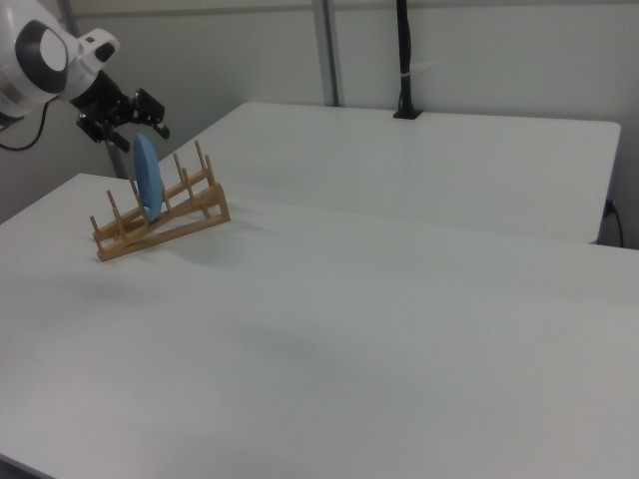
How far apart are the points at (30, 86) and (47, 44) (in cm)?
6.5
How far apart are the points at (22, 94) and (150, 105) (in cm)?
23.7
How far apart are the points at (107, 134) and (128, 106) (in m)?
0.085
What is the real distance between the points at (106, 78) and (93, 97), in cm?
4.2
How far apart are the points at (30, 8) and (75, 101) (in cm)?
16.3
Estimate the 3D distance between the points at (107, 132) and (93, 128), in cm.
3.0
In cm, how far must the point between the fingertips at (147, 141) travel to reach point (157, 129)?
5.6
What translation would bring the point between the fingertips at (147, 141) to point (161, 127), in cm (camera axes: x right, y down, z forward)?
3.7, -1.8, -4.4
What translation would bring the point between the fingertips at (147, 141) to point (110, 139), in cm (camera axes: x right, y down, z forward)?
-6.1, 0.0, -2.3
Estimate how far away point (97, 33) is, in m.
0.988
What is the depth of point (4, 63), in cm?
82.0
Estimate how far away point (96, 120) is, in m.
1.063
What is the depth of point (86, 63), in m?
0.950
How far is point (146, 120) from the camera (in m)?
1.061
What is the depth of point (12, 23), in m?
0.836
